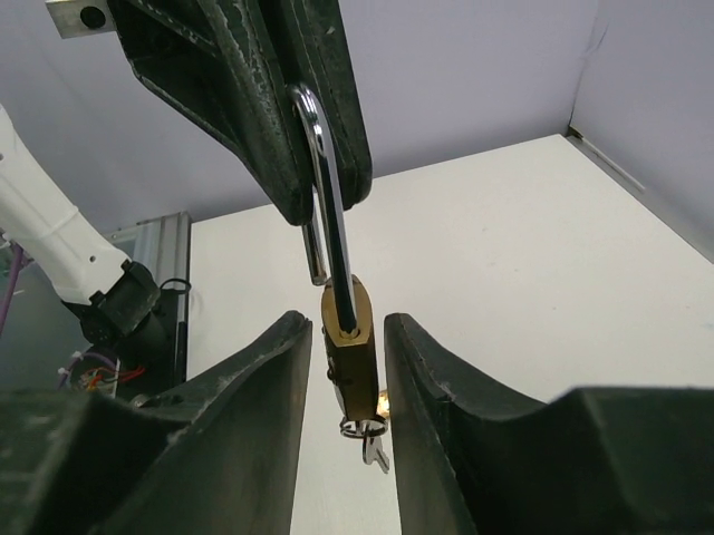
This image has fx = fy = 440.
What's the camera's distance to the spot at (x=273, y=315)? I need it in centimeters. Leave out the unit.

59.7

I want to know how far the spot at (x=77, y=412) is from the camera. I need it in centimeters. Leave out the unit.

3.2

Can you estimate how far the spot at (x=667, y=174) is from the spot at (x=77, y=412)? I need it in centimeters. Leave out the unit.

80.5

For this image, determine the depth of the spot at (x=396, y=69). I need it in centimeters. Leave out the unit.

69.1

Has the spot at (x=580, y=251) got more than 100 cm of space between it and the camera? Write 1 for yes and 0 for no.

0

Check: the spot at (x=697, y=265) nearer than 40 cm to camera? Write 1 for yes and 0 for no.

0

